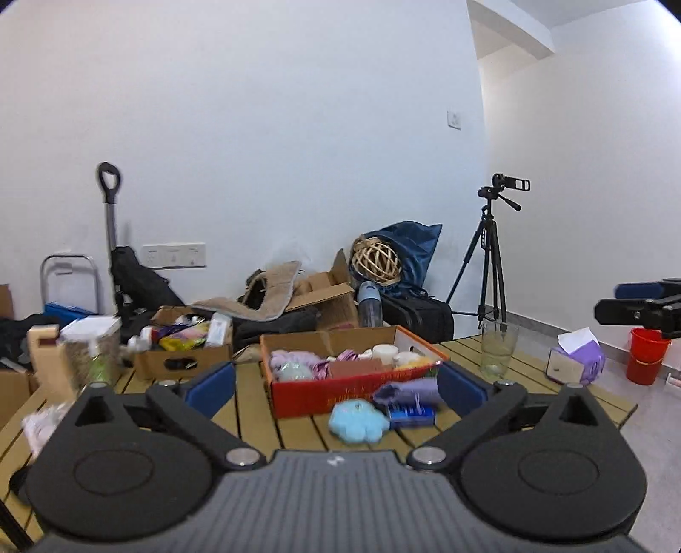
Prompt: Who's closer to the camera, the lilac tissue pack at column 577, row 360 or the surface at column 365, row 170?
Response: the lilac tissue pack at column 577, row 360

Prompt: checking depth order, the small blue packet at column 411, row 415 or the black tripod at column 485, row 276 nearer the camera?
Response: the small blue packet

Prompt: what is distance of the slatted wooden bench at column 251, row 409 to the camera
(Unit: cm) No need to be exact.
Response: 50 centimeters

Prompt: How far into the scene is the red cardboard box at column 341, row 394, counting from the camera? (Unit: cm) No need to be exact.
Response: 49 centimeters

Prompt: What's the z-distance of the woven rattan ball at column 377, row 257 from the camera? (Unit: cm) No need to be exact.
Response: 119 centimeters

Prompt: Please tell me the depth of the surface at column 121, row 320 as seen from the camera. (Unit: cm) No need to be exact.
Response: 76 centimeters

